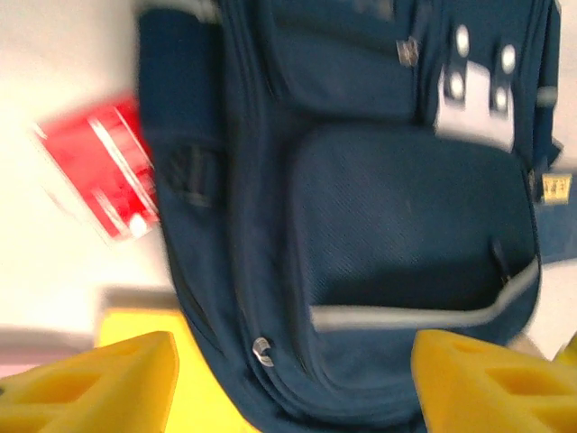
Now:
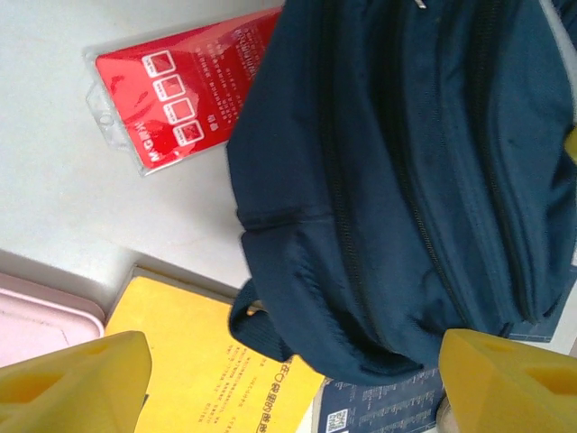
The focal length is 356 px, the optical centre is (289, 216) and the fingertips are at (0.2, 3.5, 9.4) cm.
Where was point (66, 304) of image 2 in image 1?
[40, 354]
